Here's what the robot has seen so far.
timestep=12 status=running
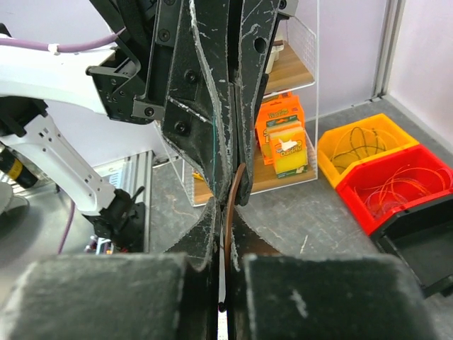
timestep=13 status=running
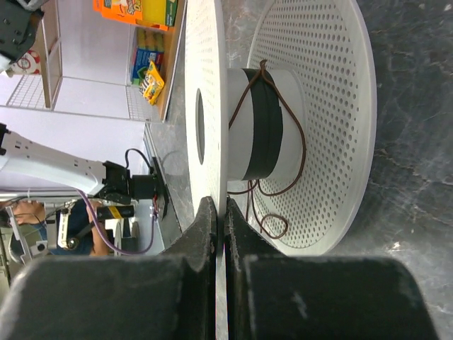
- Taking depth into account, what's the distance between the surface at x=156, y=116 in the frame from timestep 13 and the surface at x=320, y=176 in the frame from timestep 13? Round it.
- 58 cm
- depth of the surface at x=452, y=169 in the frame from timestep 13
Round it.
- 13 cm
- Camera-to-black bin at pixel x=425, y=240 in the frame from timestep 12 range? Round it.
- 49 cm
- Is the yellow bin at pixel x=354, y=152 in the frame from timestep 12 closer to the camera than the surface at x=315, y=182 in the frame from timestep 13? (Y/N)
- N
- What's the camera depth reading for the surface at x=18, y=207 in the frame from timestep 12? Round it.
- 81 cm
